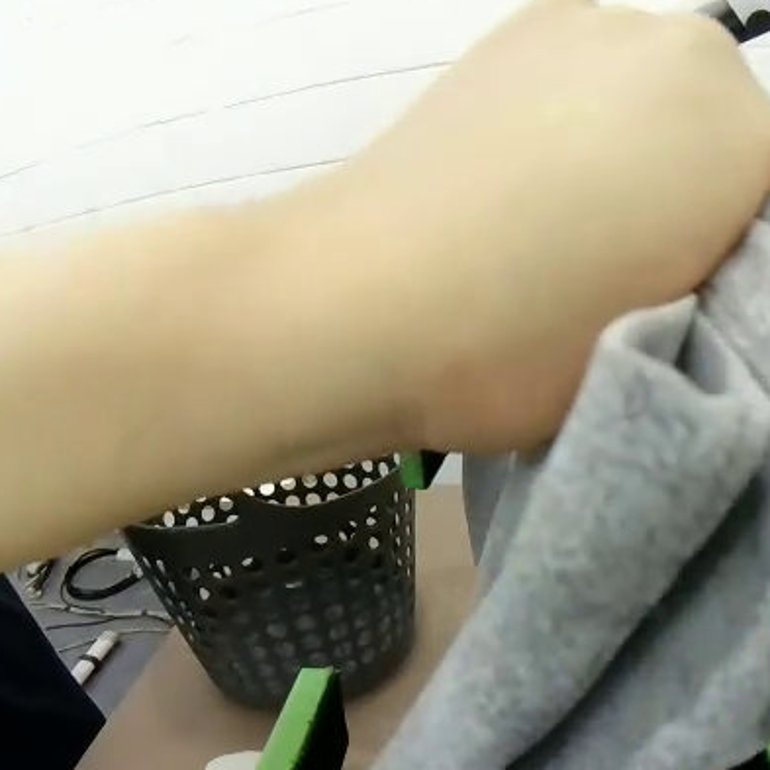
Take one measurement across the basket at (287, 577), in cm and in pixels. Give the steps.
True size ≈ 18.9 cm
Opposite edges: (174, 621), (415, 566)
Apparent size = sqrt((415 - 174)^2 + (621 - 566)^2) = 247 px
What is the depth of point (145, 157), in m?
1.749
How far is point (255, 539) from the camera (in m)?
0.437
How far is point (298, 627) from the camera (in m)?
0.489
